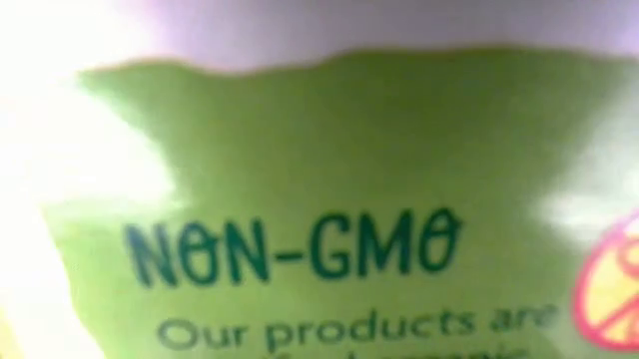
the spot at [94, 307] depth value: 1in
